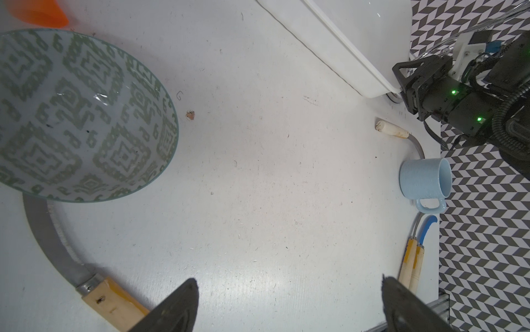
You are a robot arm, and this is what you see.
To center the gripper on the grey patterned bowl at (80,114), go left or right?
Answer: left
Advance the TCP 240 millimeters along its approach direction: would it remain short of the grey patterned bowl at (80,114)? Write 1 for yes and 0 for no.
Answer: 0
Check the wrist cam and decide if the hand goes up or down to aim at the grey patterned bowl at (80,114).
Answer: up
